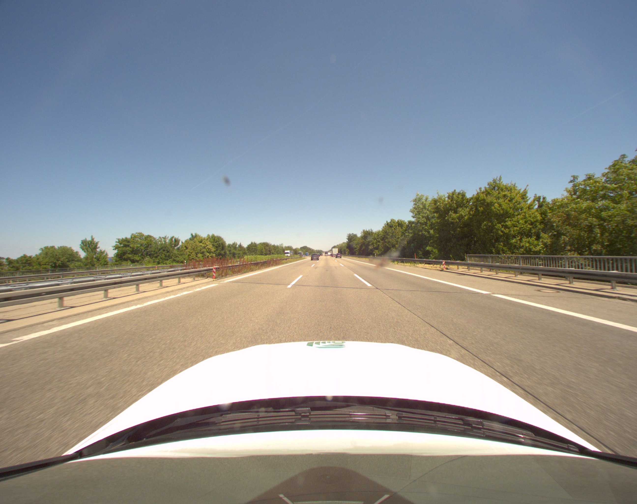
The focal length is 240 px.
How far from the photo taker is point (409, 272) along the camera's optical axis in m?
16.9

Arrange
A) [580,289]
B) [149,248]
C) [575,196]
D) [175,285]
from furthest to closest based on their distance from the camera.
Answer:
[149,248] > [575,196] > [175,285] > [580,289]

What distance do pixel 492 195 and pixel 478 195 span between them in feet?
3.56

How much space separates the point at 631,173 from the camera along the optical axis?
36.9 feet

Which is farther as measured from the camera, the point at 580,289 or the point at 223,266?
the point at 223,266

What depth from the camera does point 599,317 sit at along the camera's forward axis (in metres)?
5.14

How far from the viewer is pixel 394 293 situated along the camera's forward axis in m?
8.47

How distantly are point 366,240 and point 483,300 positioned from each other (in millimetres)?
67615

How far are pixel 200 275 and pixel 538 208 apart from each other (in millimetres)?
24771

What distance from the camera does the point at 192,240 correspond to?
64160 millimetres

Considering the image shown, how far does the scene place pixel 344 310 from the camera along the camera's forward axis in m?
6.13

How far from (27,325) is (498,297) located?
1222 cm

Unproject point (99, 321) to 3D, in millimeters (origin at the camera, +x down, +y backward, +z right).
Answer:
(1615, -5531, -5179)

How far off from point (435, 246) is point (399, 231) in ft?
70.7

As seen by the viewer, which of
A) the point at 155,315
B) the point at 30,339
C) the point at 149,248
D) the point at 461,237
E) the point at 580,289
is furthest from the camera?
the point at 149,248

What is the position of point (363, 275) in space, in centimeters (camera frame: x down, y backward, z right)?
(158, -1523, 257)

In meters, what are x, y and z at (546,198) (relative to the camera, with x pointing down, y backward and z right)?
(-4.67, -21.83, 20.48)

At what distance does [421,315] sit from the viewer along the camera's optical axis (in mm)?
5645

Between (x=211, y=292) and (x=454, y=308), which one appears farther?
(x=211, y=292)

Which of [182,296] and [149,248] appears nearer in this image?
[182,296]

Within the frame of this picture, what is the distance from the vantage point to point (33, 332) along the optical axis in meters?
4.74

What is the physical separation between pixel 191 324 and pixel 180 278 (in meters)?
10.5

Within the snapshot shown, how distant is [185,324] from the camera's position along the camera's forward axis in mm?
5149
